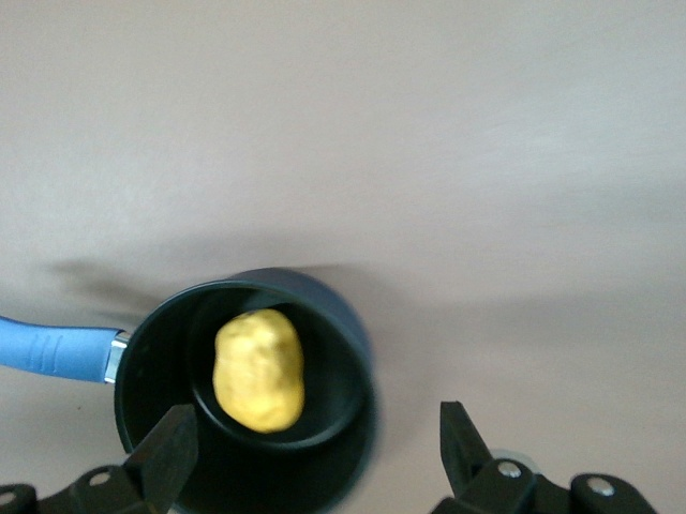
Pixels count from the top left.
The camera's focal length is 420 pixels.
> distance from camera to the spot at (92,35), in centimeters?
Around 31.0 centimeters.
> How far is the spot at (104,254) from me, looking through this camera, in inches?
Around 13.1 inches.
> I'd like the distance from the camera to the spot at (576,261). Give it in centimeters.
Around 30.4 centimeters.
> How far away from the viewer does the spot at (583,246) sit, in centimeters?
Around 30.2 centimeters.
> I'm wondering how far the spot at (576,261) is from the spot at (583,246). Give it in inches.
Around 0.5 inches.
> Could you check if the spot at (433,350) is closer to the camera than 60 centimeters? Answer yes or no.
Yes.
